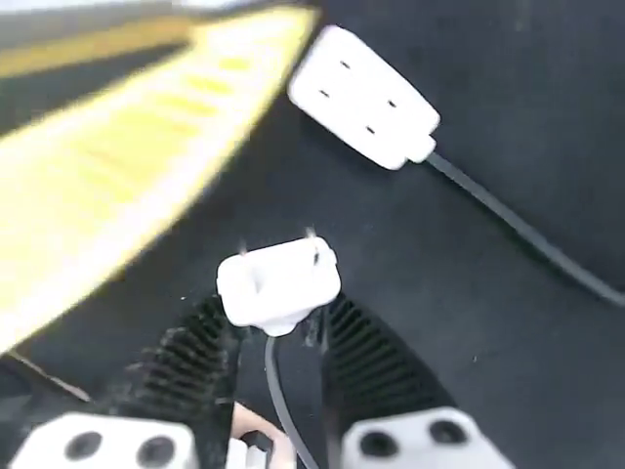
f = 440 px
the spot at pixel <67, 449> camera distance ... 3in
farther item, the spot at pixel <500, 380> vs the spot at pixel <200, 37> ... The spot at pixel <500, 380>
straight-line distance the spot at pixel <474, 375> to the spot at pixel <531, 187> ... 4in
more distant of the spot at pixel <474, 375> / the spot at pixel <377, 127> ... The spot at pixel <474, 375>
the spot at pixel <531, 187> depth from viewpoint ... 7in
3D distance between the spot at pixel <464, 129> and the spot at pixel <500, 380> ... 5in
